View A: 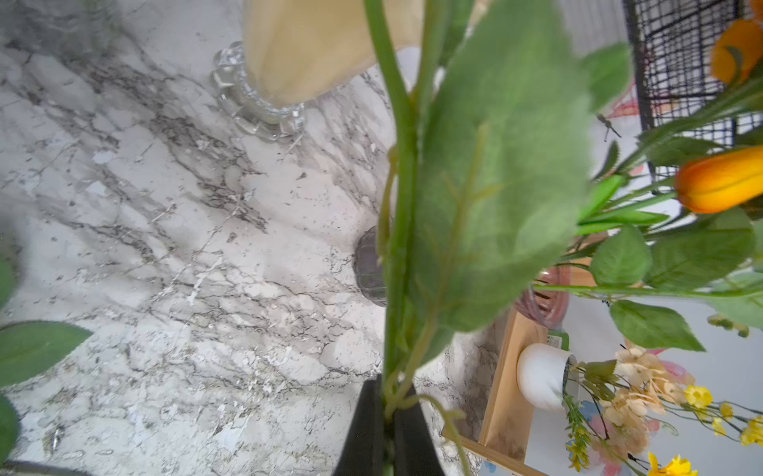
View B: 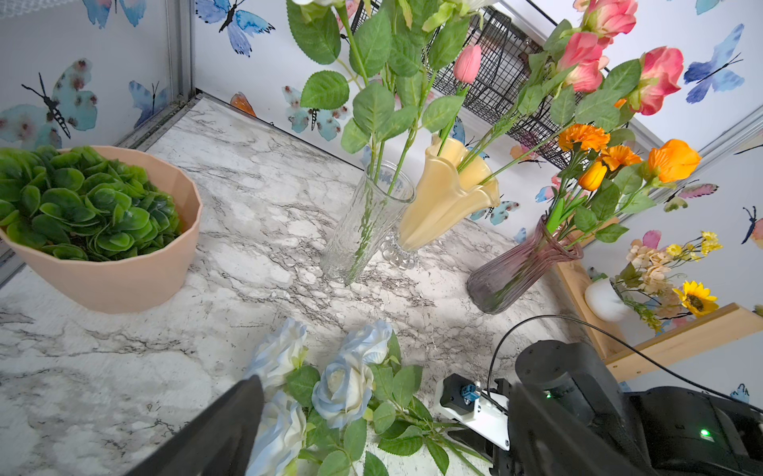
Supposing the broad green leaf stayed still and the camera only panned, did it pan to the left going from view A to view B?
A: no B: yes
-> A
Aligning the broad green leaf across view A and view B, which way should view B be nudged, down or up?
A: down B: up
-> A
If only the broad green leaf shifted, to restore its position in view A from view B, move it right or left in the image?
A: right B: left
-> A
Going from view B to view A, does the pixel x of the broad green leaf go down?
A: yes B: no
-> B
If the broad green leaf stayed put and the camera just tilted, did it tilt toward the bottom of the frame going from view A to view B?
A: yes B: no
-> A
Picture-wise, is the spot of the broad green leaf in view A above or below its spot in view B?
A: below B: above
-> A
